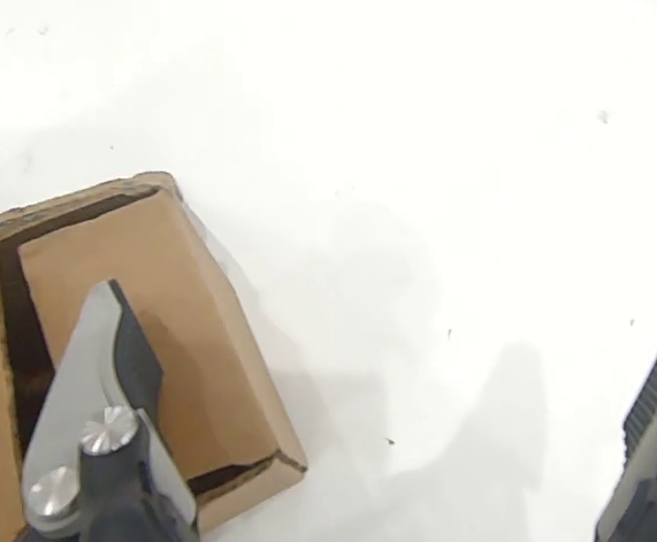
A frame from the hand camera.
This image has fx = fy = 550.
pixel (x=495, y=346) camera distance:
8.5 inches
farther object (pixel (x=567, y=58) | pixel (x=548, y=341)):
pixel (x=567, y=58)
pixel (x=143, y=359) vs pixel (x=527, y=335) farther:
pixel (x=527, y=335)
